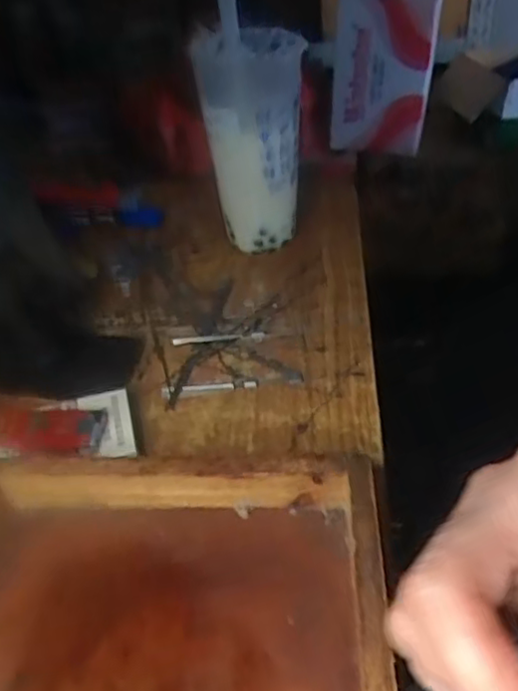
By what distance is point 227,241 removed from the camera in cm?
59.9

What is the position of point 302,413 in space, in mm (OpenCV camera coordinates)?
(28, 44, 446)

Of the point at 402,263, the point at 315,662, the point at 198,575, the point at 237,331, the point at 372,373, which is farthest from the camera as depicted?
the point at 402,263

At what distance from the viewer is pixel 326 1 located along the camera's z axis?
1791 millimetres

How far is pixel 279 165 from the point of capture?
518 mm

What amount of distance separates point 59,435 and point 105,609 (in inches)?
4.93

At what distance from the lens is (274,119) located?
495 millimetres

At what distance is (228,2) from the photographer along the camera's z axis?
1.548ft

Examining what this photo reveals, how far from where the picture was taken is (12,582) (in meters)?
0.317

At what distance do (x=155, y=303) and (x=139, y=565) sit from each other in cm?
25.7

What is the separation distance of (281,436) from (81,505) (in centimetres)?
13.6

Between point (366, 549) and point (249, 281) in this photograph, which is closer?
point (366, 549)

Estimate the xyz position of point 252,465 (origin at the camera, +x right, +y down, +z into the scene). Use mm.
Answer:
(-3, 59, 336)

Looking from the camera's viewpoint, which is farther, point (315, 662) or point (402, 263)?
point (402, 263)

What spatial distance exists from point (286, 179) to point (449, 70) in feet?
5.211

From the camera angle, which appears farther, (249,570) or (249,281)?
(249,281)

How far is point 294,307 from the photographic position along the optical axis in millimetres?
528

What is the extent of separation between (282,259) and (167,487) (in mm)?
289

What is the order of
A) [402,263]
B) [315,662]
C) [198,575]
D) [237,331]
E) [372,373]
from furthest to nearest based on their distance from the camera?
[402,263], [237,331], [372,373], [198,575], [315,662]

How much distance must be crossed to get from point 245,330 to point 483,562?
34.9 cm

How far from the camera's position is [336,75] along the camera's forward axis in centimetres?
170.7

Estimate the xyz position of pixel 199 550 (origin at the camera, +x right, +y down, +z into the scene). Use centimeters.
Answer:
(-2.9, 9.9, 33.1)

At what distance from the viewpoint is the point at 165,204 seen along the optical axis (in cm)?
63.7
